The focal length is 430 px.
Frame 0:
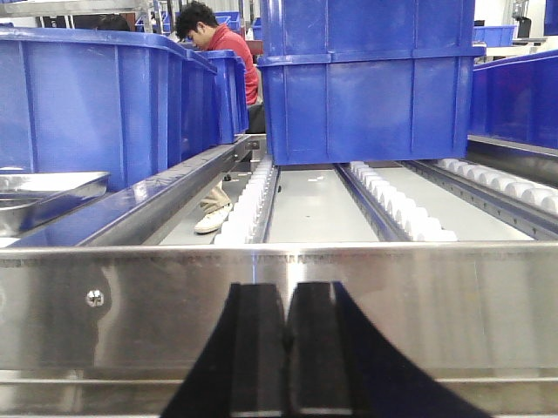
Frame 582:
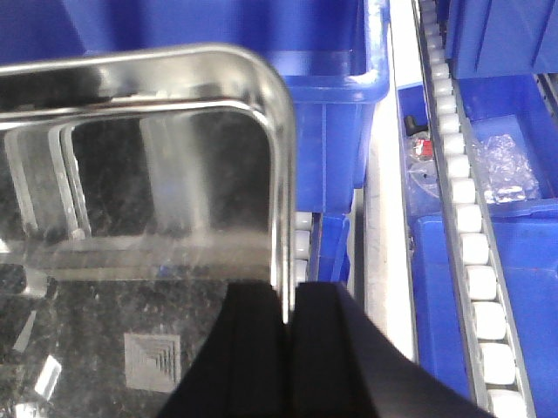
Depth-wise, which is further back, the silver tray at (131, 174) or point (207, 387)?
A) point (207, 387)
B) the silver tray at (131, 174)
B
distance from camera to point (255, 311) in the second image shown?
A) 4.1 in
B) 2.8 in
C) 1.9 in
A
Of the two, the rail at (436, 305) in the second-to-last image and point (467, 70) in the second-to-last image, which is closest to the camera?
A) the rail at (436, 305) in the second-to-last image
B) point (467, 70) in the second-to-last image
A
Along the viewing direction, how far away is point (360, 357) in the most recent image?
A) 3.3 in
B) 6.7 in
A
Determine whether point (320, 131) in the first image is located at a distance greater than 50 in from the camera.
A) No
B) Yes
A
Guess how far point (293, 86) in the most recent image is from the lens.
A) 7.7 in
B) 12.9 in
B
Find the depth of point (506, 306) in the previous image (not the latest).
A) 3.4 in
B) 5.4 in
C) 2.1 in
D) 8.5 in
D
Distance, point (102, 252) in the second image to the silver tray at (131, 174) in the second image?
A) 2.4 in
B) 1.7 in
B
